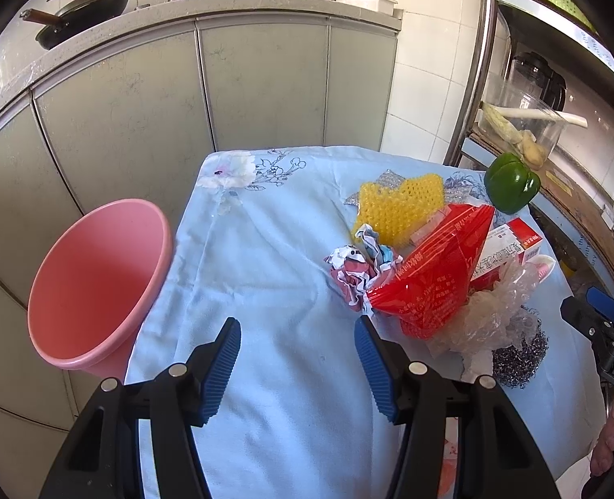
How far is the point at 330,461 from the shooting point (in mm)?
113

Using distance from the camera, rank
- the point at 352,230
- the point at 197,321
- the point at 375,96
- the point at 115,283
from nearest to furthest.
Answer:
the point at 197,321 → the point at 352,230 → the point at 115,283 → the point at 375,96

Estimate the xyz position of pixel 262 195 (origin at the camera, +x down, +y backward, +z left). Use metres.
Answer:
(-0.061, -0.274, 0.050)

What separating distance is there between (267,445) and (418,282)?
135 millimetres

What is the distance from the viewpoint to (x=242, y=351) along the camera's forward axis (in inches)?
6.34

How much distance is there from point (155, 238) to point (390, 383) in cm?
33.4

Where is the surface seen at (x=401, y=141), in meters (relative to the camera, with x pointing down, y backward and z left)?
(-0.489, -0.991, -0.424)

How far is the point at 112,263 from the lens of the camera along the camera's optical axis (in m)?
0.30

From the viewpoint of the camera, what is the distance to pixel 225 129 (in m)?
0.58

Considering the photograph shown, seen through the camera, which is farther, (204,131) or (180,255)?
(204,131)

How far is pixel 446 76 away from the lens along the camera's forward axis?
646 mm

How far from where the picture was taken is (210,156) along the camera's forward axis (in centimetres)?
32.3

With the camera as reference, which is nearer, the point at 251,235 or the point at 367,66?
the point at 251,235

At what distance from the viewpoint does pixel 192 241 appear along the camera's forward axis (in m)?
0.22

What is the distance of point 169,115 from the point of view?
45.7 centimetres

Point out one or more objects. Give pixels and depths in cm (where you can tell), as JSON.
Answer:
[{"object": "yellow mesh cloth", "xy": [398, 207]}, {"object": "crumpled paper wad", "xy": [358, 268], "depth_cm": 16.5}, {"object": "red plastic bag", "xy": [434, 276], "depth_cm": 12.6}, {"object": "pink bin", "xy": [95, 284], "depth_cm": 27.7}, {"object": "blue-clothed table", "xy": [281, 248], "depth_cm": 22.6}]

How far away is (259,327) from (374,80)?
98.5 centimetres

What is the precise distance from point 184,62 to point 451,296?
2.073 ft
